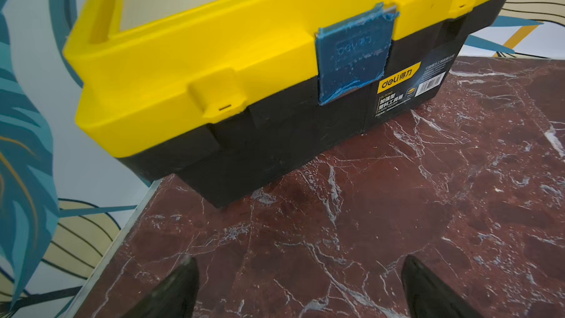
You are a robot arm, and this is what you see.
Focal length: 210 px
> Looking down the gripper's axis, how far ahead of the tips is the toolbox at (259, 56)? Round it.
3 inches
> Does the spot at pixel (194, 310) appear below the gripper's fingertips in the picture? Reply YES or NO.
YES
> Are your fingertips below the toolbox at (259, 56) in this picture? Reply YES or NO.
YES
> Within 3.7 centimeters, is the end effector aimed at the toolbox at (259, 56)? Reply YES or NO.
NO
